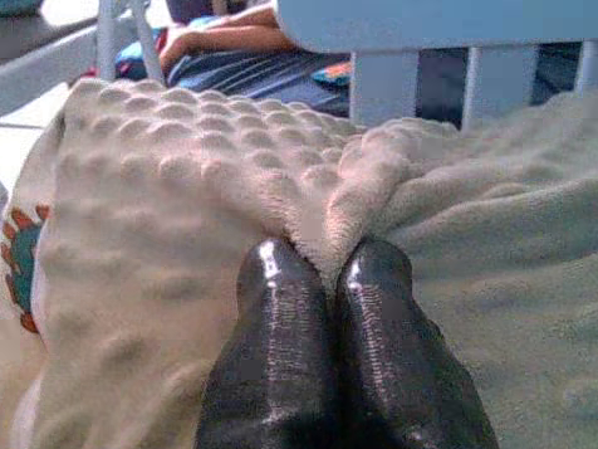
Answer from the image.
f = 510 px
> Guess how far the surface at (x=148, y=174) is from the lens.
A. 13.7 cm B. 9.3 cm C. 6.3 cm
A
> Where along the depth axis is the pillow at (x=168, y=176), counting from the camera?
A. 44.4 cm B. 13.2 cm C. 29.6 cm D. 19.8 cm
B
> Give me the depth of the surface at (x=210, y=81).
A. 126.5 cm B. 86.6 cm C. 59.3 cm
B
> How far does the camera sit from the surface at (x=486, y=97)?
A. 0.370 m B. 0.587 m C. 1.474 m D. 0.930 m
A
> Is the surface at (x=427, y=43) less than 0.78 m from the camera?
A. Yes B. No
A
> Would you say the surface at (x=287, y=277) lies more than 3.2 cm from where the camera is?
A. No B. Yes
B
